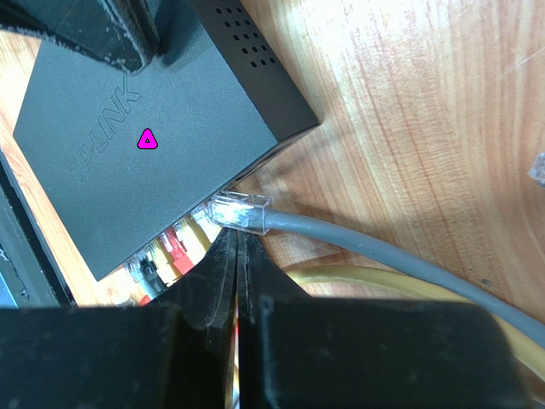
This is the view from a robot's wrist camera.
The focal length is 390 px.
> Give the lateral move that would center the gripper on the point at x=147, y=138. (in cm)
left 3.3
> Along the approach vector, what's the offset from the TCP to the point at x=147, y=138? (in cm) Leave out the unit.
2.4
